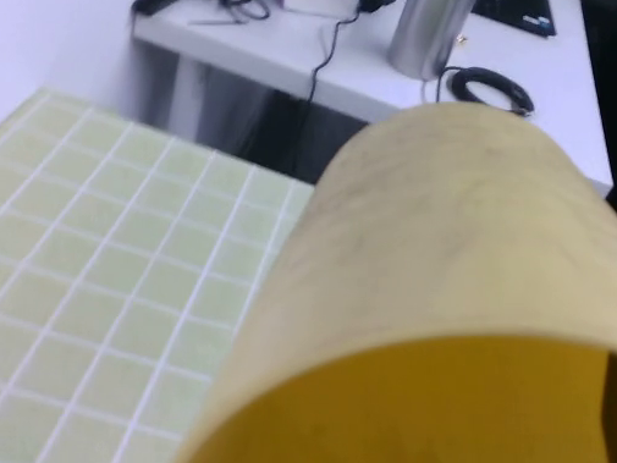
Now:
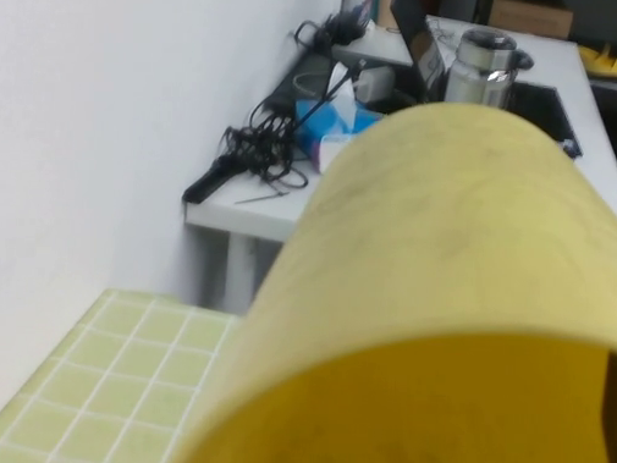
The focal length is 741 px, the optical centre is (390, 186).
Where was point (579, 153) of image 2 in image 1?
[553, 33]
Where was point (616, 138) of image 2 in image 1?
[589, 27]
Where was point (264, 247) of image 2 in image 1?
[216, 77]
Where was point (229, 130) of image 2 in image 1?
out of view
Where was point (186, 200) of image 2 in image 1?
[135, 10]
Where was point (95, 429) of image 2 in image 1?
[17, 225]
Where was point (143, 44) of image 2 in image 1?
out of view
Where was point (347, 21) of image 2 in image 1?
out of view
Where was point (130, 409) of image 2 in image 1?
[56, 211]
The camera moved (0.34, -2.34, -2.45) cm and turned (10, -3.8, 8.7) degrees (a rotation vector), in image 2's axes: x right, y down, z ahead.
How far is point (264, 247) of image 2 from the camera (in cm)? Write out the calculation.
Match in image 1: (216, 77)
Lens distortion: small
With the camera's turn undone = (216, 77) rotated by (-10, 3.8, -8.7) degrees = (264, 231)
Parallax in y = 231 − 247 = -16 px
Pixels from centre = 231 − 186 = 45 px
Depth = (focal length × move down − pixels from centre × move ahead) / parallax = (741 × (-2.34) − 45 × (-2.45)) / (-16) = (-1733.94 − (-110.25)) / (-16) = -1623.69 / (-16) = 101.5 cm
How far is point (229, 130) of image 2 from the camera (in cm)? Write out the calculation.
Match in image 1: out of view, so can't triangulate
Depth ≈ 102.0 cm
